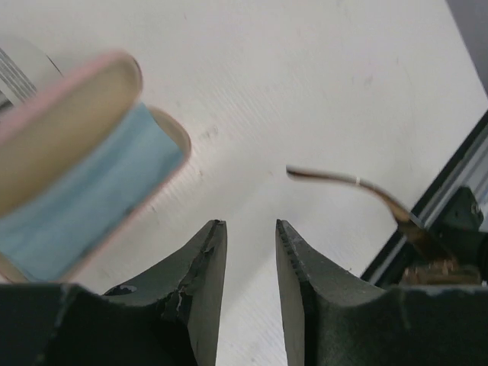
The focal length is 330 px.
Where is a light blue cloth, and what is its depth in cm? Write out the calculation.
Location: (55, 229)
Edges: (11, 260), (168, 137)
Apparent span = √((168 − 11)² + (260 − 137)²) = 199 px
Real span ≈ 13.6 cm
Depth = focal length × real span / apparent span = 330 × 13.6 / 199 = 22.6 cm
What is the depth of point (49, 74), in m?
0.212
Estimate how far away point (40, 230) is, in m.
0.222
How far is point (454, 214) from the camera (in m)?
0.460
